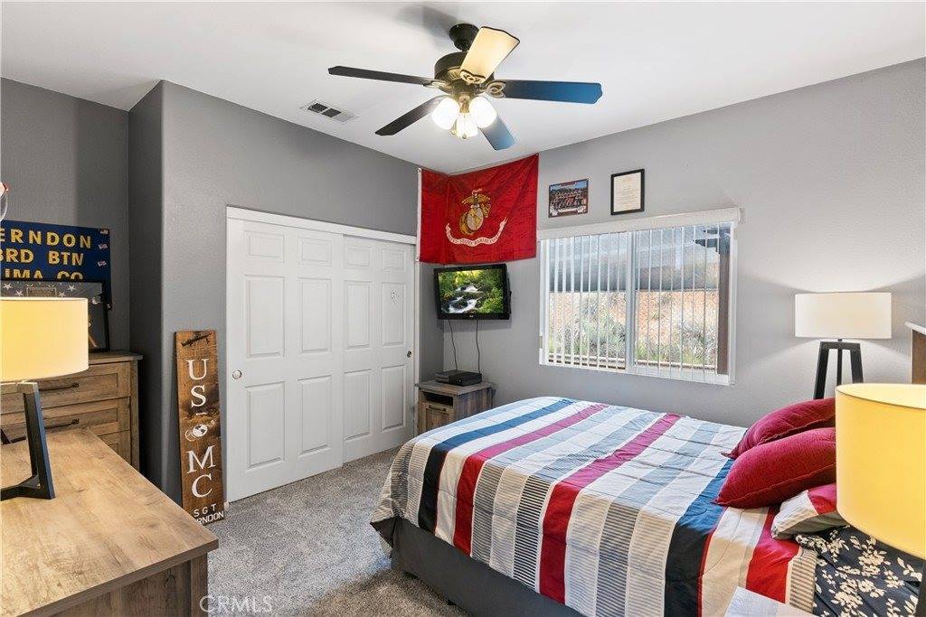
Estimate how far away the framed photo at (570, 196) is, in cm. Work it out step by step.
Edges: (547, 198), (588, 198)
Actual size ≈ 34.9 cm
Size in pixels = 588 - 547 = 41 px
Focal length ≈ 440 px
Distance from the camera = focal length · actual size / size in pixels = 440 · 34.9 / 41 = 374.5 cm
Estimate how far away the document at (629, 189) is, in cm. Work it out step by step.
Edges: (627, 171), (627, 214)
Actual size ≈ 33.6 cm
Size in pixels = 214 - 171 = 43 px
Distance from the camera = focal length · actual size / size in pixels = 440 · 33.6 / 43 = 343.8 cm
